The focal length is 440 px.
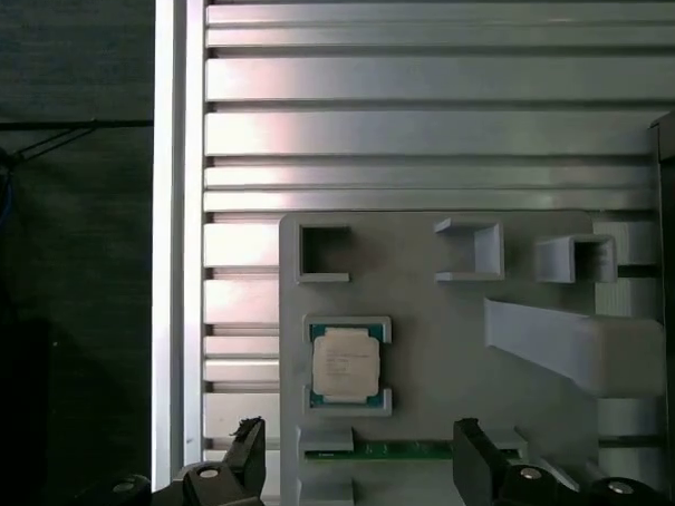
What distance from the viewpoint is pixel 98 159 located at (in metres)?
1.159

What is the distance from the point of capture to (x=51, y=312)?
1131 mm

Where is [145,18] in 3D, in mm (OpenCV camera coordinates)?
(-519, -636, 1186)

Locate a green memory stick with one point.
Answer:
(406, 447)

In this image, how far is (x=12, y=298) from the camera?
1.132m

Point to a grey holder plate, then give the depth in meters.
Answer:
[423,309], 0.304 meters

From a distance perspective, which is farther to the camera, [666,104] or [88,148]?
[88,148]

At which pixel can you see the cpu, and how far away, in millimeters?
[347,366], 286 millimeters

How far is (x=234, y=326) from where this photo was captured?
0.312 meters

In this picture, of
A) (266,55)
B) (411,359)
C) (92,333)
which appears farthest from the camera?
(92,333)

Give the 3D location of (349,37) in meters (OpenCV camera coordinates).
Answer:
(0.009, -0.156, 0.320)

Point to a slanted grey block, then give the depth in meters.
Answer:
(574,342), 0.180 meters

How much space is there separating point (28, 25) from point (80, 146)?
1.229 ft

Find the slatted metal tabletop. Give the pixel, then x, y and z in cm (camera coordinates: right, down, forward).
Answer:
(423, 132), at (6.1, -8.6, 31.6)

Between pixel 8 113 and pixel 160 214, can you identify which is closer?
pixel 160 214

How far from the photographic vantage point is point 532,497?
0.327ft

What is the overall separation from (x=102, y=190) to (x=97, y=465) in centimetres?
71.3

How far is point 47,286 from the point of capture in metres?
1.137

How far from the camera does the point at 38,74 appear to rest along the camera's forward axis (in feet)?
3.873

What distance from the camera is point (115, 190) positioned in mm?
1154

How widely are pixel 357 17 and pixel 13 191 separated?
120.8 cm

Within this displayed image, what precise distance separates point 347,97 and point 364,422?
22.8 cm

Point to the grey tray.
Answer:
[434, 342]
